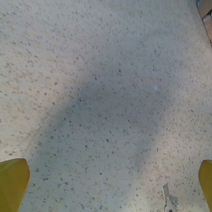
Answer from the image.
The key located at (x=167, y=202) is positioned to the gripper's right.
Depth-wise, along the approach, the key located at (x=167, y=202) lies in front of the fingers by 7 centimeters.
